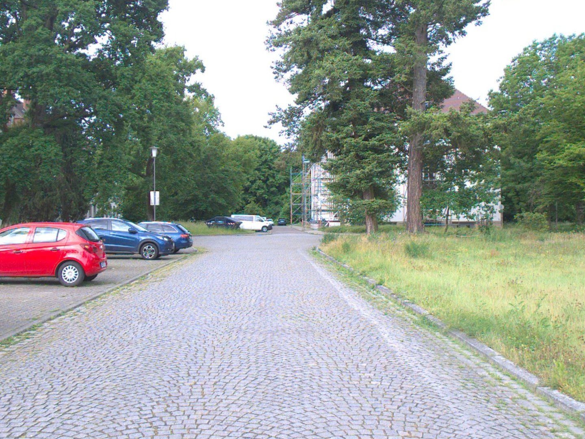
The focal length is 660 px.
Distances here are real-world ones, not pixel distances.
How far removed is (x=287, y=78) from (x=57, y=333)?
3521 cm

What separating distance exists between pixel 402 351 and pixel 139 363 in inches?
119

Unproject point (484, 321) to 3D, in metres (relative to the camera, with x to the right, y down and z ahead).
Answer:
(2.51, 1.27, 8.62)

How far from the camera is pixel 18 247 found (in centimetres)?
1560

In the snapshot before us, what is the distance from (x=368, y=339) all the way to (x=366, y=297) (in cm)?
490

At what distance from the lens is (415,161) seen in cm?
3775

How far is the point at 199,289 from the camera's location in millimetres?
14569

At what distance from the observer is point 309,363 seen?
719 centimetres

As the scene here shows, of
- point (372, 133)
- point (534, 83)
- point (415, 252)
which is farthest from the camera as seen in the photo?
point (534, 83)

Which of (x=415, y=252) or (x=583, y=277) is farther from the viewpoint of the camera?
(x=415, y=252)

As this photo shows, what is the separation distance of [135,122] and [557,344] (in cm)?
4105

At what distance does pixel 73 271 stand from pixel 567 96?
1460 inches

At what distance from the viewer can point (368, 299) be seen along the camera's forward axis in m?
13.1

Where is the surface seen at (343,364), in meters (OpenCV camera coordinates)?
(0.55, 1.49, 7.11)

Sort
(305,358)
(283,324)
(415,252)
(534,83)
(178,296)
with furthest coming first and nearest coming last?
(534,83), (415,252), (178,296), (283,324), (305,358)

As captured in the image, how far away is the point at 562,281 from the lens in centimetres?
1466

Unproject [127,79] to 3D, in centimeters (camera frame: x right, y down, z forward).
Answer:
(-1150, -927, 4532)

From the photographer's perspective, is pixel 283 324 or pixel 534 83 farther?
pixel 534 83

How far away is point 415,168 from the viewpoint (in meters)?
37.8

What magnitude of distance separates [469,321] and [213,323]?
3698 millimetres

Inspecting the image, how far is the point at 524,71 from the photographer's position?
61596mm

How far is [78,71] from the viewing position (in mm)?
41175

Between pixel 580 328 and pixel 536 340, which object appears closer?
pixel 536 340
